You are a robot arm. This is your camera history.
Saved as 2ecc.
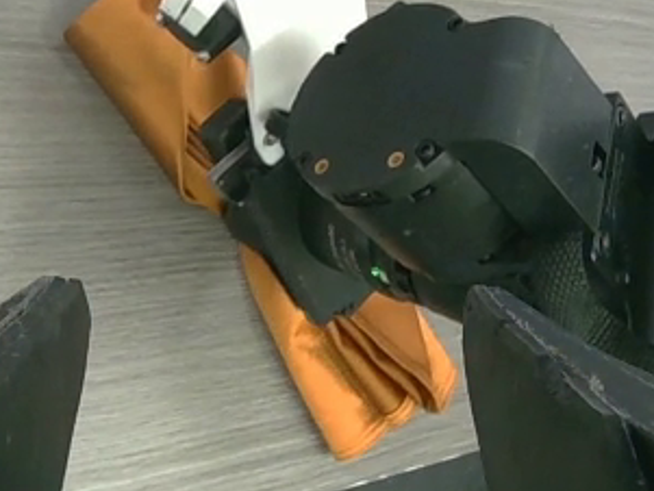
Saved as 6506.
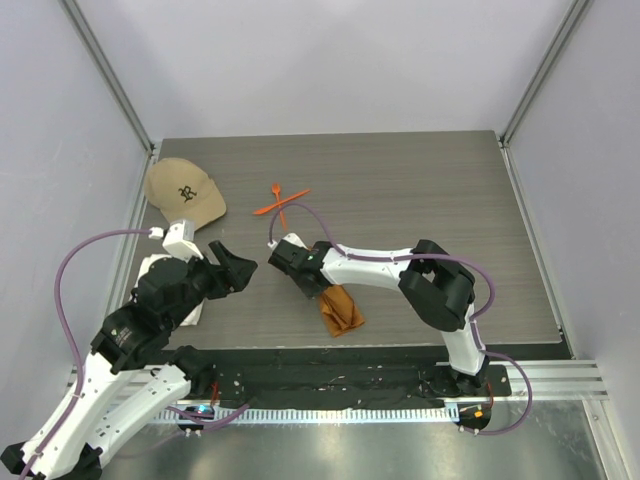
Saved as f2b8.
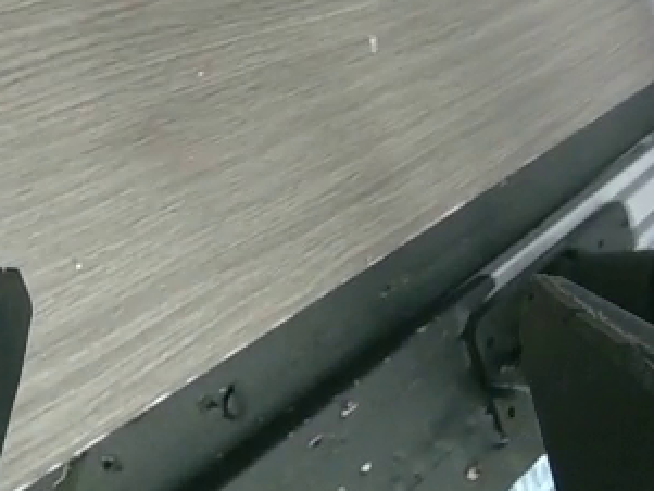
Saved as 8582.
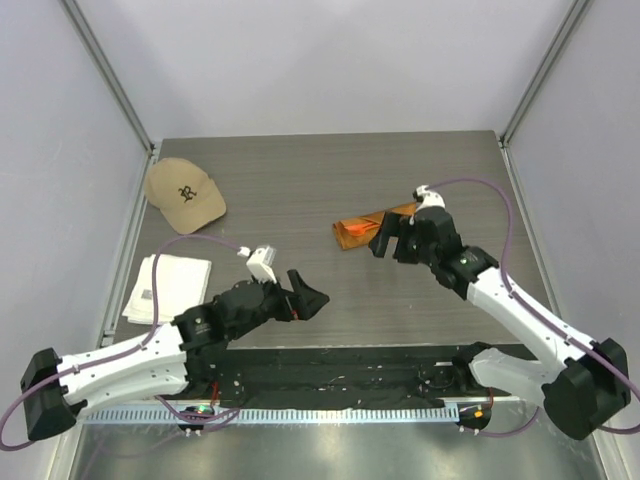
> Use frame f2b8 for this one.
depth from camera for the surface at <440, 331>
around 17.0 inches
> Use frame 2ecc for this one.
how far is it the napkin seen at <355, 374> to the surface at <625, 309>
around 8.8 inches
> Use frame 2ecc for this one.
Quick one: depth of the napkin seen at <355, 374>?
around 17.1 inches
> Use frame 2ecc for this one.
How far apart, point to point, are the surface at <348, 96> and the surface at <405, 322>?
around 9.3 inches
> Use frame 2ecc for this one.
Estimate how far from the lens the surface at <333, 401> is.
around 17.0 inches
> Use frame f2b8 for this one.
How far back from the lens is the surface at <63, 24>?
around 11.5 inches
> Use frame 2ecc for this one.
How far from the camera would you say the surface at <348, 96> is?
around 8.5 inches
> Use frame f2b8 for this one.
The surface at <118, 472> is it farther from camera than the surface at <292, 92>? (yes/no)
no
